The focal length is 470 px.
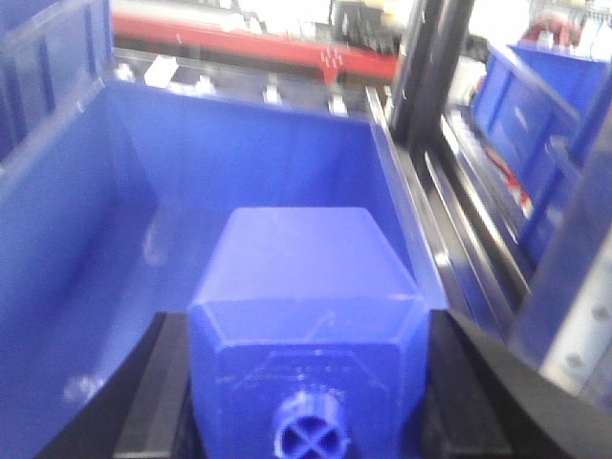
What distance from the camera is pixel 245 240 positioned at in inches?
4.19

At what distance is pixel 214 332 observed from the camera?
76 millimetres

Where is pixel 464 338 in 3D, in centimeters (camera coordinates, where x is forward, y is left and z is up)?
(9.5, -3.2, -2.5)

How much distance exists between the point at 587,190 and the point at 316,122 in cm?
32.6

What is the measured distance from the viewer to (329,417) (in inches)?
3.05

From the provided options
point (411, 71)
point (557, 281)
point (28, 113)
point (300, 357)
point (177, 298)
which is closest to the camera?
point (300, 357)

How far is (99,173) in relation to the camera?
0.57m

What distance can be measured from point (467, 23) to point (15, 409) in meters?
0.85

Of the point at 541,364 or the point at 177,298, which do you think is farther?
the point at 177,298

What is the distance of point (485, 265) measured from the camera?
67.3cm

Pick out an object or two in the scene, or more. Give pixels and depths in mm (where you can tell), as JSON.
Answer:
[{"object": "bin", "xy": [57, 249], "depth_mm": 472}, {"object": "red beam", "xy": [239, 48]}, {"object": "dark upright post", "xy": [430, 67], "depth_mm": 878}, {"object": "metal rail", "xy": [458, 239], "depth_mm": 727}]

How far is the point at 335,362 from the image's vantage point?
3.07 inches

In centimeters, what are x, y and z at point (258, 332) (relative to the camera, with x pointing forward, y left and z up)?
(7.6, 0.8, -1.9)

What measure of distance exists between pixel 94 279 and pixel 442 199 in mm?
556

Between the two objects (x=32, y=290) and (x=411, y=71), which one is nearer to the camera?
(x=32, y=290)

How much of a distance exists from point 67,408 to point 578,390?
431 mm

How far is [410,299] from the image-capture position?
0.09 meters

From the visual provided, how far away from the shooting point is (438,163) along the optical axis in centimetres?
90.1
